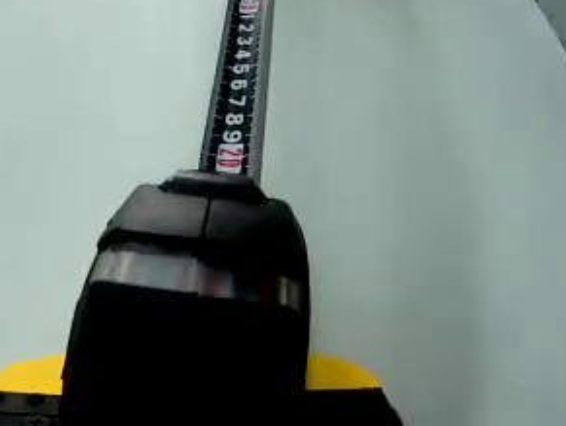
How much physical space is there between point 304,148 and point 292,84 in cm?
3.8

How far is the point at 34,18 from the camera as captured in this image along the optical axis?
0.636 ft

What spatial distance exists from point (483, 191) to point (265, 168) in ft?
0.36

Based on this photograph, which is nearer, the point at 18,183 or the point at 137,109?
the point at 18,183

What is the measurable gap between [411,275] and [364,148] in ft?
0.20

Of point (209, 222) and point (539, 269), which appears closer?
point (209, 222)

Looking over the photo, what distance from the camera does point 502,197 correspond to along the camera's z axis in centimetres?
18.9

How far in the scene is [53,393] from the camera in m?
0.08

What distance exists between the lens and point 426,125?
0.654 ft

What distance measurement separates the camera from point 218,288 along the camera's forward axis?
0.06 meters

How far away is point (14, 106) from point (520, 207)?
10.30 inches

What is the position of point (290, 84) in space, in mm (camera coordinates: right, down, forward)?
(5, -63, 197)

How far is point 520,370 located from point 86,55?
26.3 cm

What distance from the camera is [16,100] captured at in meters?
0.17

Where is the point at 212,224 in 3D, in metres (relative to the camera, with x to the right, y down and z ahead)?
(-0.012, 0.002, 0.073)

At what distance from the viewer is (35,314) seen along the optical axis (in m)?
0.13

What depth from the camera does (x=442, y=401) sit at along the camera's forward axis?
143 mm

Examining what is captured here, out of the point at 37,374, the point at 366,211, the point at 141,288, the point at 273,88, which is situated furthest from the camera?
the point at 273,88

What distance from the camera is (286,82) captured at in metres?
0.20

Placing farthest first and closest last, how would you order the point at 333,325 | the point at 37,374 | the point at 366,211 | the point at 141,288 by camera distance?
the point at 366,211
the point at 333,325
the point at 37,374
the point at 141,288

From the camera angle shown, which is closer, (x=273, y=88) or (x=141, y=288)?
(x=141, y=288)

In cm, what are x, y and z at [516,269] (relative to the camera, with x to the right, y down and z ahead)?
(11.3, 2.9, 17.3)
